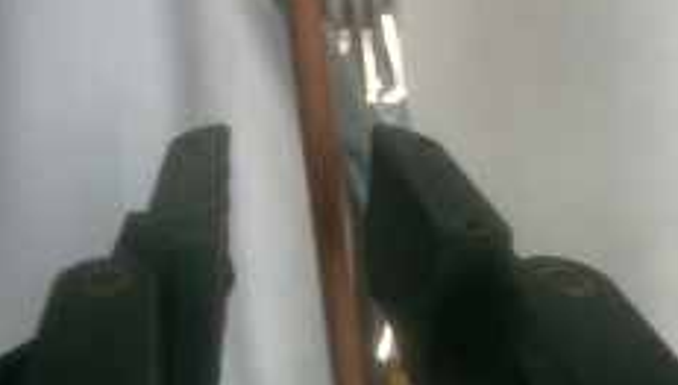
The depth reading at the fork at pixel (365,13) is 16.4 centimetres.
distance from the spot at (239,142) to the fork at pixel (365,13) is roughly 4.7 centimetres
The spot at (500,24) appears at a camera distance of 17.7 centimetres.
